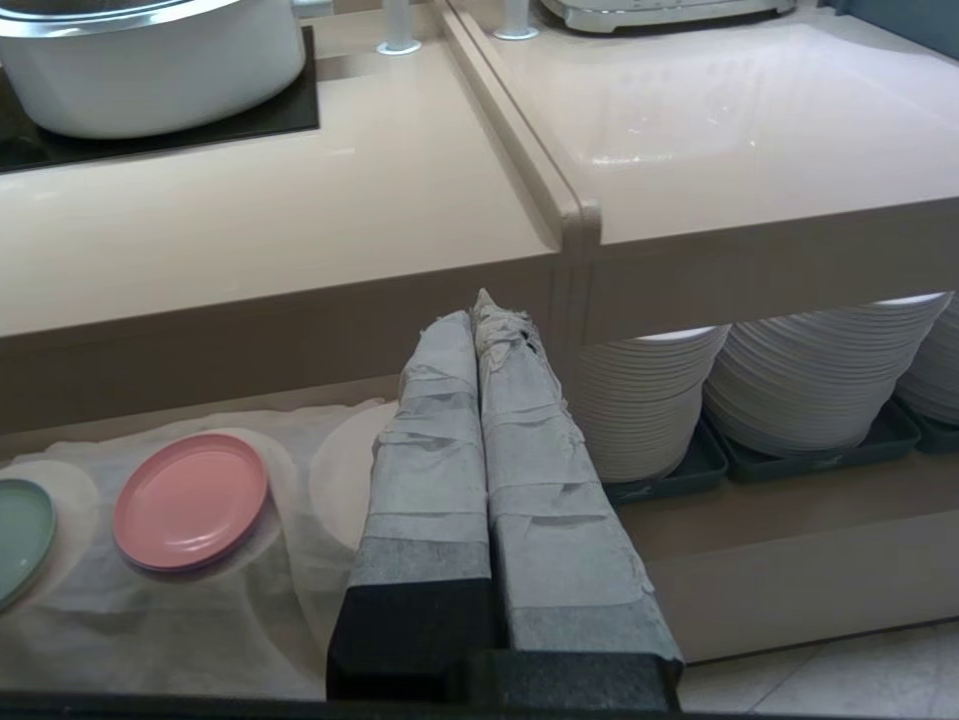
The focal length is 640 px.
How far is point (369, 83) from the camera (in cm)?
71.3
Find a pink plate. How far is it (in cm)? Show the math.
Position in the image: (194, 493)
Endpoints: (116, 540), (264, 465)
Size in pixels = sqrt((264 - 116)^2 + (540 - 465)^2) = 166 px
Actual size ≈ 19.5 cm
Distance from the camera = focal length * actual size / size in pixels = 640 * 19.5 / 166 = 75.2 cm
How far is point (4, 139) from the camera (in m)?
0.676
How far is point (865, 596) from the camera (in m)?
0.988
